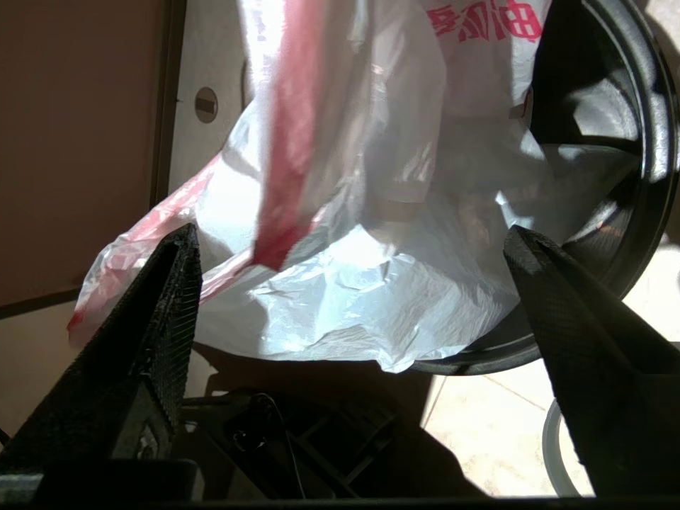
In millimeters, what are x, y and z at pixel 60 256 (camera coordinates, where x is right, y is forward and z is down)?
(-497, 780, 2)

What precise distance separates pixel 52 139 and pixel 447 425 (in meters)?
0.73

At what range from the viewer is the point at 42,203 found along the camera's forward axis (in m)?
0.72

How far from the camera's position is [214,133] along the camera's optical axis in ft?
2.43

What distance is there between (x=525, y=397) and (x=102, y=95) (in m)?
0.77

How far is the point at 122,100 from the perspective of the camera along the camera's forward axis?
2.480 feet

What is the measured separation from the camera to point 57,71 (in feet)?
2.18

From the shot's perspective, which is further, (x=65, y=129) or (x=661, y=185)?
(x=65, y=129)

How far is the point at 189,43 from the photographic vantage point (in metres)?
0.73

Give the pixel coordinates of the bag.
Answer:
(362,297)

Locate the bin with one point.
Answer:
(652, 178)

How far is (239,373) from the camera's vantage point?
2.487 ft

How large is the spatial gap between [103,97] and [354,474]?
689mm

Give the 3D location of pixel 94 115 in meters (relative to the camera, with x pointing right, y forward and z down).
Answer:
(-0.408, 0.732, -0.232)

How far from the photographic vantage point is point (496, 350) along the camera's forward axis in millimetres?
274

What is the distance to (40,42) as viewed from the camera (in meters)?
0.63

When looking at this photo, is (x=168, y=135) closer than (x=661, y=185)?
No

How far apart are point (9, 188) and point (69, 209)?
0.321 feet

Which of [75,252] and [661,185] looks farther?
[75,252]
